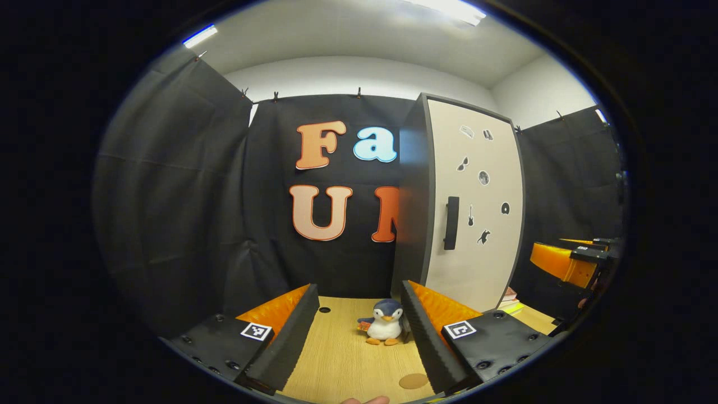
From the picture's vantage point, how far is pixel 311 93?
98.3cm

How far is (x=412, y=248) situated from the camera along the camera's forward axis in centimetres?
53.4

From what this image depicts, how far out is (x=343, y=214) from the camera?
35.51 inches

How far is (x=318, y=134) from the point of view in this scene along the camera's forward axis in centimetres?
93.3

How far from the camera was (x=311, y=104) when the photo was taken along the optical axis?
95.6 cm

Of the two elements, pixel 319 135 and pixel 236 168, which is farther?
pixel 319 135

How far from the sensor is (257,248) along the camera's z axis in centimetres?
83.3

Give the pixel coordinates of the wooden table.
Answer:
(336, 359)

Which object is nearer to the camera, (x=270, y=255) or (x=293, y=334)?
(x=293, y=334)

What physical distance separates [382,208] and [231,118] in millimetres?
1011

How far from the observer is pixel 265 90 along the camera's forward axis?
0.958 metres

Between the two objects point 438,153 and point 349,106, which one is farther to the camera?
point 349,106

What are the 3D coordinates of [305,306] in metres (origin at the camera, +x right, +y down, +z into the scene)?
(-0.038, 0.084, 0.107)

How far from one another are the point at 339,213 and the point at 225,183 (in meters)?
0.616

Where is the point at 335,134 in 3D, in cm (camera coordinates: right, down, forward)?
(-12.4, -44.6, 94.1)

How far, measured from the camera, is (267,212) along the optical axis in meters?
0.891

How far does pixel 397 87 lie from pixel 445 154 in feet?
3.345

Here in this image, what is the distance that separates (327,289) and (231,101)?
4.428ft
